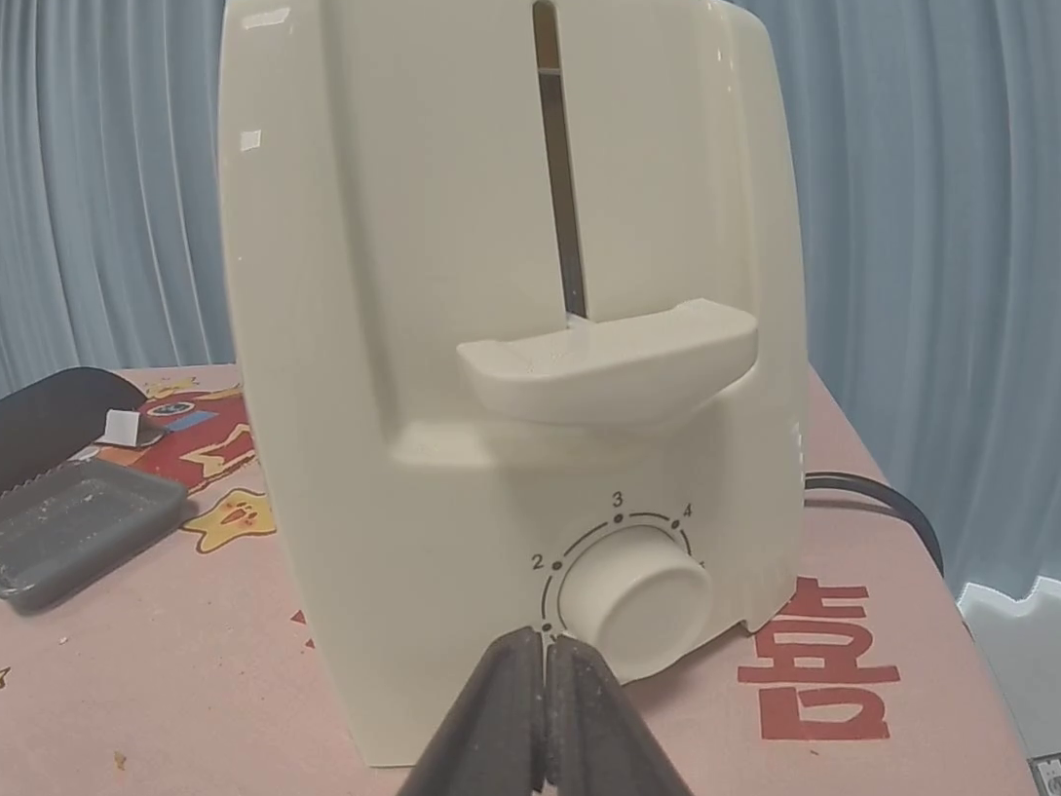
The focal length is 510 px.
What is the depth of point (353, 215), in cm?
7.3
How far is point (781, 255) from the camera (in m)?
0.102
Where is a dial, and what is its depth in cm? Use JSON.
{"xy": [641, 600], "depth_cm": 9.1}
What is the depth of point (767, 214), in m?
0.098
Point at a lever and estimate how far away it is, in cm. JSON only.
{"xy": [610, 358], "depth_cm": 7.2}
